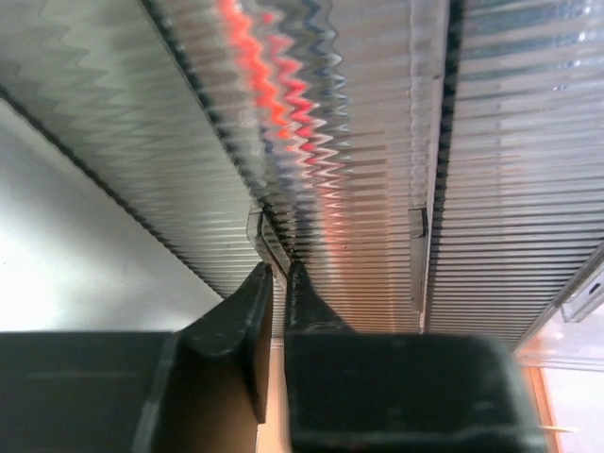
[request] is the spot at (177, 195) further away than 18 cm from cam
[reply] no
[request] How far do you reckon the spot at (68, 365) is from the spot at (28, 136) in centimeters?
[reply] 9.8 cm
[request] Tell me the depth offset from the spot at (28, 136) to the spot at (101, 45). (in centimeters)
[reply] -2.3 cm
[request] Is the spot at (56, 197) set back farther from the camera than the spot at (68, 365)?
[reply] yes
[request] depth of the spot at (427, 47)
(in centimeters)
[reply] 6.7 cm
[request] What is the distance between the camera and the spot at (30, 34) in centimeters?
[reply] 8.0 cm
